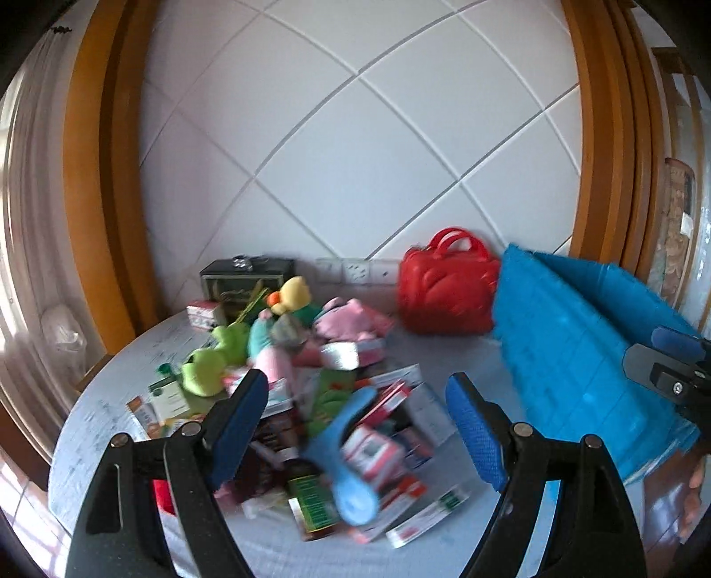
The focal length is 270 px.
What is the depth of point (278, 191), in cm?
71.8
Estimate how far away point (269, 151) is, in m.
0.67
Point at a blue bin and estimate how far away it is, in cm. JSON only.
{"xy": [573, 355], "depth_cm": 29.7}
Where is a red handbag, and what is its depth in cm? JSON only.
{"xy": [444, 289], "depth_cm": 66.9}
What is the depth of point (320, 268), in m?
0.81
